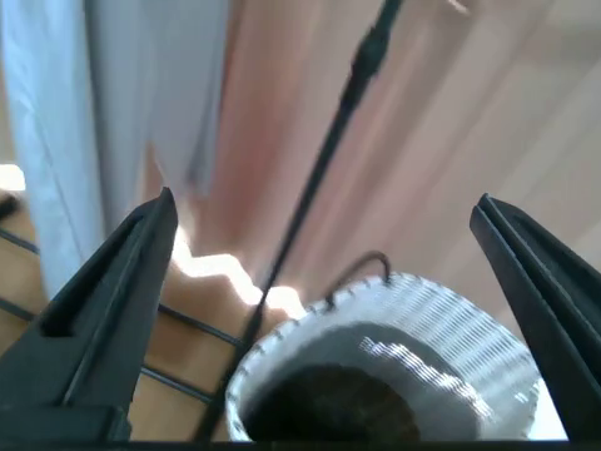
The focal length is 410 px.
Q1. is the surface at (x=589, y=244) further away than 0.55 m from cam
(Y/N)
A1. Y.

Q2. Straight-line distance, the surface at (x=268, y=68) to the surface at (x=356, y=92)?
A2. About 0.263 m.

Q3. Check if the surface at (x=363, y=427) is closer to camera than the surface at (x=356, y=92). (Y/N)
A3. N.

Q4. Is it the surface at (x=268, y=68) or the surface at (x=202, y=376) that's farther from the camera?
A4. The surface at (x=202, y=376).

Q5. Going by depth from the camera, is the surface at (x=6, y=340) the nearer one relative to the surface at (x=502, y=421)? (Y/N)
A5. N.

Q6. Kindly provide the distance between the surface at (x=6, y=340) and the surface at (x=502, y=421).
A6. About 0.991 m.

